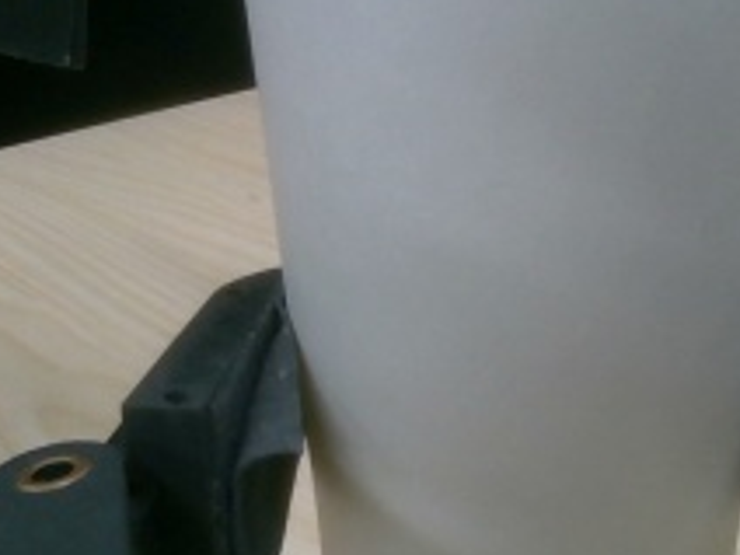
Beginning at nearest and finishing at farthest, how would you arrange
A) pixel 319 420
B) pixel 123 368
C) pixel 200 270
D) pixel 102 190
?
pixel 319 420 < pixel 123 368 < pixel 200 270 < pixel 102 190

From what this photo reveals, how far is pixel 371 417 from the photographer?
66mm

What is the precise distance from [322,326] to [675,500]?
36mm

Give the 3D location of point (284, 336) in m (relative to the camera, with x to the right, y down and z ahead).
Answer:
(-0.008, 0.006, 0.077)

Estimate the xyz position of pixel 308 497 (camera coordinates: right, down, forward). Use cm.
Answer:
(-1.6, 6.1, 21.4)

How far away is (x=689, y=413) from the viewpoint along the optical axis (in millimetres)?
64

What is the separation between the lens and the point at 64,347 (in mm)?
288

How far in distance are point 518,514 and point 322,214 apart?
3.1cm

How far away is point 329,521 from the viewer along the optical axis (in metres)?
0.081

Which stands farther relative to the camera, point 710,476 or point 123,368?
point 123,368

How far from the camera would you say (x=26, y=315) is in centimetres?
30.9

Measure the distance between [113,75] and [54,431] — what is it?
100.6cm

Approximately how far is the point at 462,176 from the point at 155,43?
1.231 m

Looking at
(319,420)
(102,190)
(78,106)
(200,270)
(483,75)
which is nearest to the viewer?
(483,75)

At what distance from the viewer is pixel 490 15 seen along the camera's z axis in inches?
1.98

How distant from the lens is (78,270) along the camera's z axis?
1.114 ft

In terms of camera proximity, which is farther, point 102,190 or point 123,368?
point 102,190

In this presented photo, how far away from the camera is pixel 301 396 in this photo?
76 mm

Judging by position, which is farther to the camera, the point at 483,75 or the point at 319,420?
the point at 319,420

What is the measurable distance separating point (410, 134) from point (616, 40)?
0.016 meters

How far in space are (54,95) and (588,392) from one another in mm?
1159

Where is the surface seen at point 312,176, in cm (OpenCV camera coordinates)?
(-0.4, -0.8, 6.2)

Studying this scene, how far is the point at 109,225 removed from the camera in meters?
0.379
